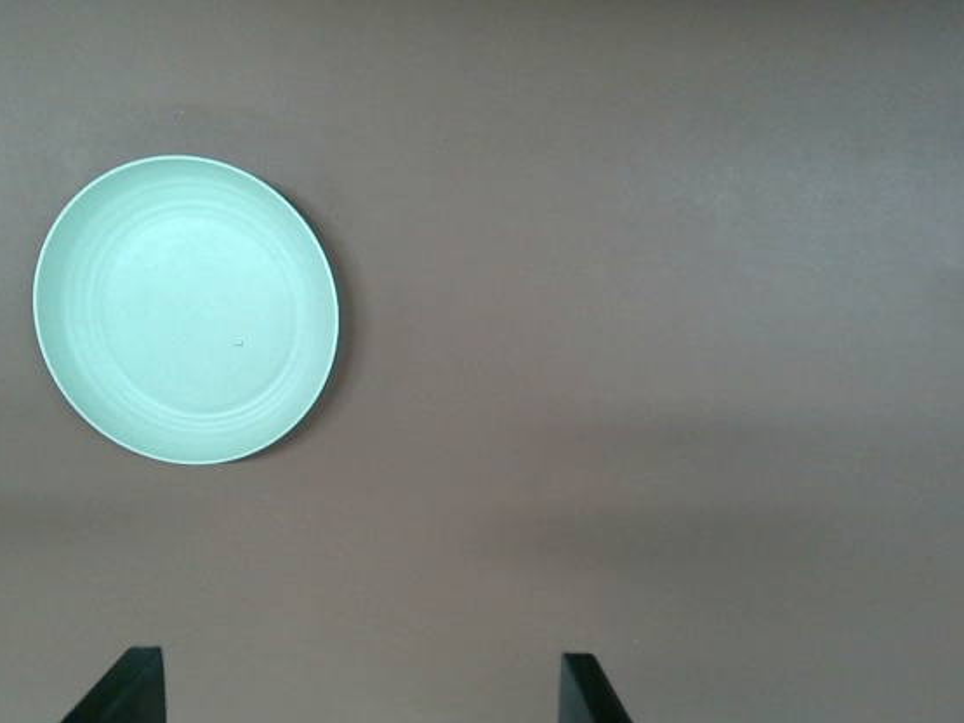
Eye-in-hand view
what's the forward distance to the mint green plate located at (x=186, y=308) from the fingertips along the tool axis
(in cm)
36.5 cm
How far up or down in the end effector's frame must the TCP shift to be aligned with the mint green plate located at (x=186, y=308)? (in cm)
Up by 10.3 cm
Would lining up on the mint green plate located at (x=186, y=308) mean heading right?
No
